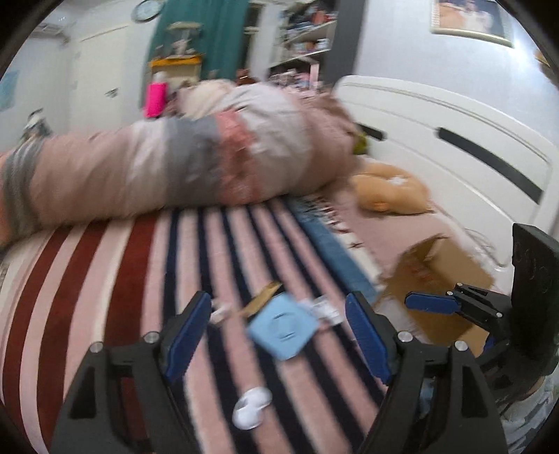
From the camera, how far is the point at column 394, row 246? 47.3 cm
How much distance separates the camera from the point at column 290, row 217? 62.3 cm
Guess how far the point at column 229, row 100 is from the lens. 61.1 cm
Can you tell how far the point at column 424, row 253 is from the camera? 31.8 cm
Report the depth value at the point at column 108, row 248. 37.8 cm
